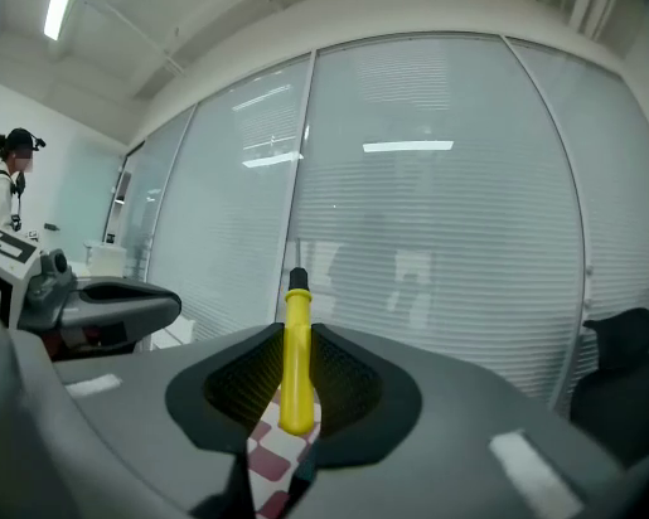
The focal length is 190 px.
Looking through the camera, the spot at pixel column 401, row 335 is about 534mm away.
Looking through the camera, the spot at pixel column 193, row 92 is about 1096mm away.
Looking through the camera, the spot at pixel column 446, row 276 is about 506mm away.
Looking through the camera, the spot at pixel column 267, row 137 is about 746mm away.
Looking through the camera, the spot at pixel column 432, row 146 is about 527mm away.
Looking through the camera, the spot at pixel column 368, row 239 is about 584mm away.
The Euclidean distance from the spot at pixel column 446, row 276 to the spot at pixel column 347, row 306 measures 303mm.
